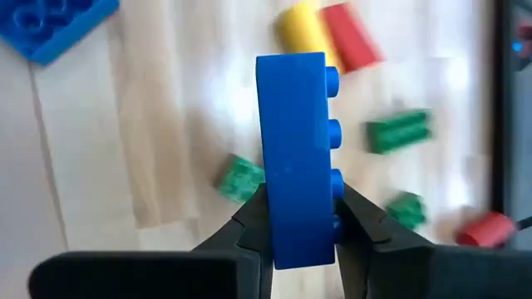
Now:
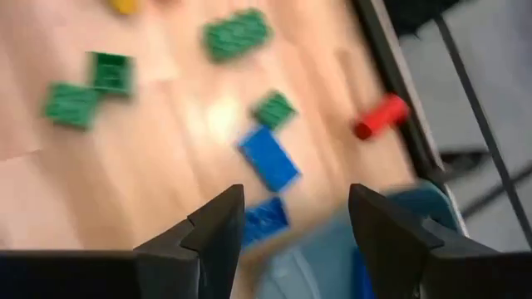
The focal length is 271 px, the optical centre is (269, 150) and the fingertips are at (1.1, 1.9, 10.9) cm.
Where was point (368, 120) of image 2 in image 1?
[472, 232]
